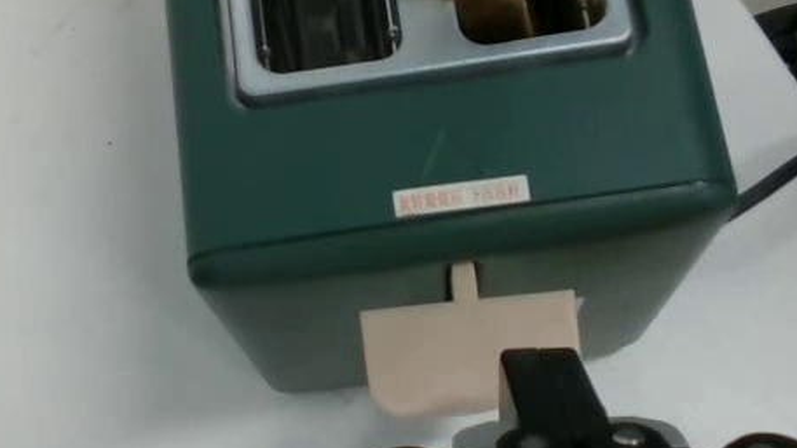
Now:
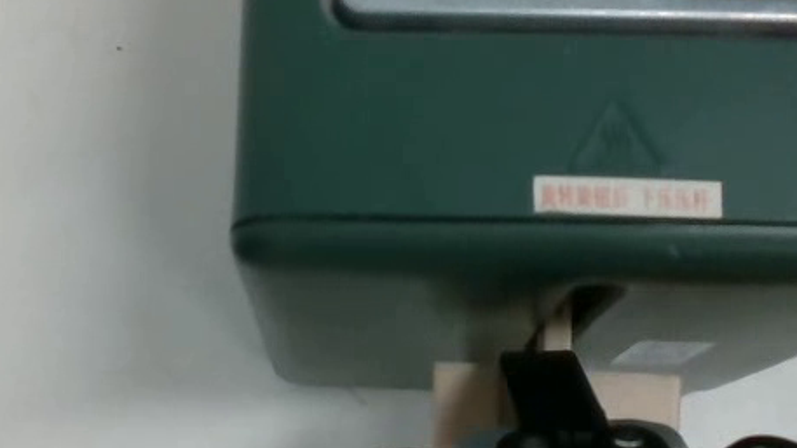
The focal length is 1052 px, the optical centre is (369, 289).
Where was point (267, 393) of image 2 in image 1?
[269, 405]
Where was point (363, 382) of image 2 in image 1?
[342, 382]
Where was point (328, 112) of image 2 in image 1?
[242, 170]
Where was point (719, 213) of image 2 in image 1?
[527, 197]
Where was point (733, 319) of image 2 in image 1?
[583, 275]
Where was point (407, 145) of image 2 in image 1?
[301, 184]
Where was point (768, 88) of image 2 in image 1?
[555, 101]
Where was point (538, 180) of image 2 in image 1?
[395, 194]
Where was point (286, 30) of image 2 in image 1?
[205, 117]
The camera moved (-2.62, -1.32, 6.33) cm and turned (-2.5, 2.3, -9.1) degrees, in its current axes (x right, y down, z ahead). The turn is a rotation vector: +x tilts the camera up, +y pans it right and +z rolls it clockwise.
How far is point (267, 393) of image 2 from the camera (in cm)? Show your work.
In image 1: (269, 405)
Lens distortion: small
Corrected for the turn = (269, 405) rotated by (2.5, -2.3, 9.1) degrees = (213, 339)
Shift in x = 213 - 267 = -54 px
Pixels from centre = 213 - 369 = -156 px
Depth = (focal length * move right - pixels from centre * move ahead) / shift = (1052 * (-2.62) - (-156) * 6.33) / (-54) = (-2756.24 - (-987.48)) / (-54) = -1768.76 / (-54) = 32.8 cm
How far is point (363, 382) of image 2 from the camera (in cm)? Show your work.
In image 1: (342, 382)
Lens distortion: small
Corrected for the turn = (342, 382) rotated by (2.5, -2.3, 9.1) degrees = (289, 327)
Shift in x = 289 - 363 = -74 px
Pixels from centre = 289 - 369 = -80 px
Depth = (focal length * move right - pixels from centre * move ahead) / shift = (1052 * (-2.62) - (-80) * 6.33) / (-74) = (-2756.24 - (-506.4)) / (-74) = -2249.84 / (-74) = 30.4 cm
